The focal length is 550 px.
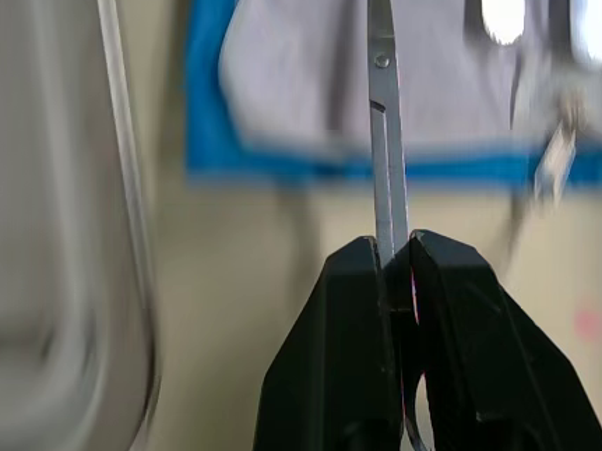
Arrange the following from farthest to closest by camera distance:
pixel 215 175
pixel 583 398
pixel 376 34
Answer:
pixel 215 175 → pixel 376 34 → pixel 583 398

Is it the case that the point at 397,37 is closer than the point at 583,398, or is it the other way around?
the point at 583,398

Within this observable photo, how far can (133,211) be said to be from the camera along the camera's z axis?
13.7cm

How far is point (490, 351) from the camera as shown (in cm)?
6.5

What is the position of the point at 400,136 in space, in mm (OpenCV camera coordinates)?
(20, -18, 105)

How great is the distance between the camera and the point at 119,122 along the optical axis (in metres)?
0.137

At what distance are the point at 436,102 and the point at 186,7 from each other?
0.070 meters

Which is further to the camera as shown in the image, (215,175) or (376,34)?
(215,175)

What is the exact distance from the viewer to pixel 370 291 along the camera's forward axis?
7.7 centimetres

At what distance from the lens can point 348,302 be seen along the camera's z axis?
0.246 feet

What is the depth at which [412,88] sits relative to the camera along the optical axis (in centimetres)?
13.5

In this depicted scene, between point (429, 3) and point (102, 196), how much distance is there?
0.317ft

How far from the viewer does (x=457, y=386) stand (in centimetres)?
6.3

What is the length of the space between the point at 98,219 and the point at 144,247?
1.6 cm

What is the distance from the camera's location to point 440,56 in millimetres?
135

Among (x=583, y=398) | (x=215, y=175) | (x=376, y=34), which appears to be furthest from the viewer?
(x=215, y=175)

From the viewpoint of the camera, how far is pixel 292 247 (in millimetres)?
138

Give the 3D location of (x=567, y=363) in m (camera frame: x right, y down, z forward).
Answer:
(0.032, 0.017, 0.064)

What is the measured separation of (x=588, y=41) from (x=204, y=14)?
9.9 cm

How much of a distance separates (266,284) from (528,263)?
66 mm

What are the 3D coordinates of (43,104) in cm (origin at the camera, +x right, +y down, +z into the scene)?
(-6.7, -3.2, 14.5)

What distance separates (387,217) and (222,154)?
0.055 metres

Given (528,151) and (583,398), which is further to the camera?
(528,151)
